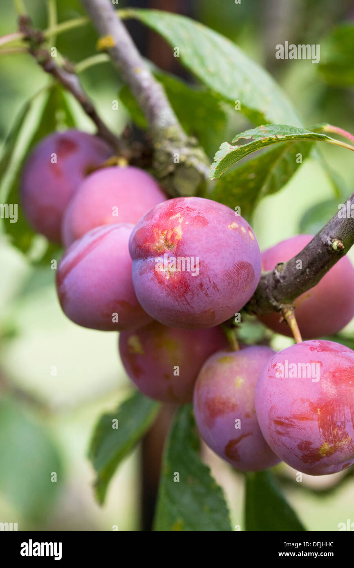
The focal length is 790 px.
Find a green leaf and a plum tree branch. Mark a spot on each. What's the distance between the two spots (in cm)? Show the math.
Green leaf: at (221, 67), depth ≈ 31.8 cm
Plum tree branch: at (67, 81), depth ≈ 32.2 cm
Offset across the image ≈ 6.3 cm
Depth offset = 32.2 - 31.8 = 0.4 cm
Straight-line distance = √(offset across the image² + depth offset²) = √(6.3² + 0.4²) = 6.3 cm
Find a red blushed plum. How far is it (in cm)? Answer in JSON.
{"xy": [193, 262], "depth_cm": 22.9}
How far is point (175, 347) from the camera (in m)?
0.264
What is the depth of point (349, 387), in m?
0.227
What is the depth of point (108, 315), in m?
0.252
